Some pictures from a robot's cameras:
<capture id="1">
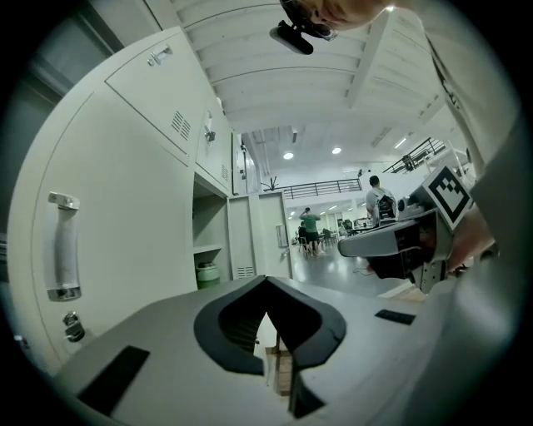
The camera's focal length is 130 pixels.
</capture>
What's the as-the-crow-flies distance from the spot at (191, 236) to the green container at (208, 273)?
17.0 centimetres
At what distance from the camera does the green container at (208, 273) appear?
37.1 centimetres
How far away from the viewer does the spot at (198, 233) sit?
55.9 centimetres
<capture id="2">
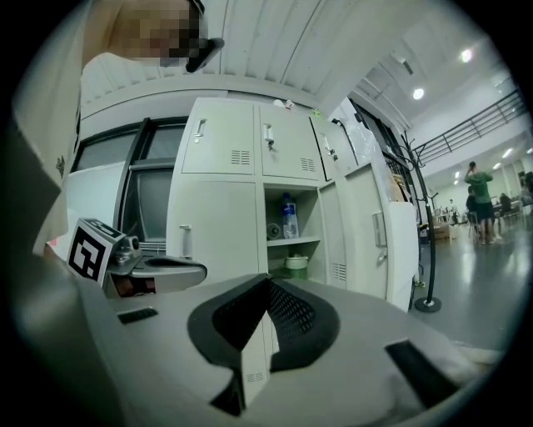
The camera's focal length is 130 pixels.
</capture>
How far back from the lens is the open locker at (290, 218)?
62.0 centimetres
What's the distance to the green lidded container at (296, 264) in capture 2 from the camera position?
45.1 centimetres
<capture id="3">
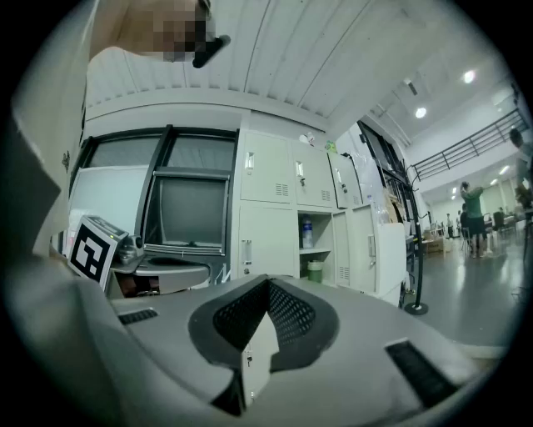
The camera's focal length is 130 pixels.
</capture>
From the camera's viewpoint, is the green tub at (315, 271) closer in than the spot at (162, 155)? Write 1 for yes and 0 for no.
1
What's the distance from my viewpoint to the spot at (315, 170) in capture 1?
543.4 centimetres
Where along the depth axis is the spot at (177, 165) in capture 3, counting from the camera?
128.1 centimetres
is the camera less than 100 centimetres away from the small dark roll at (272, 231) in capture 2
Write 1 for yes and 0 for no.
1
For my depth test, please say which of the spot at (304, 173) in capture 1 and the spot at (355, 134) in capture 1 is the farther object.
the spot at (304, 173) in capture 1
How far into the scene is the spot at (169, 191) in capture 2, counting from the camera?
35.2 centimetres
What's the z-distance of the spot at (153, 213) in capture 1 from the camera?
17.8 centimetres
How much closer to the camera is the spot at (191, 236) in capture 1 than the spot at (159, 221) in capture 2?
73.4 centimetres
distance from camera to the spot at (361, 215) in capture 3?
52.7 centimetres
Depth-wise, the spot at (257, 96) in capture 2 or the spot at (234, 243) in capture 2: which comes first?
the spot at (234, 243) in capture 2
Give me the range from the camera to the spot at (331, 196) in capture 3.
72.6 centimetres
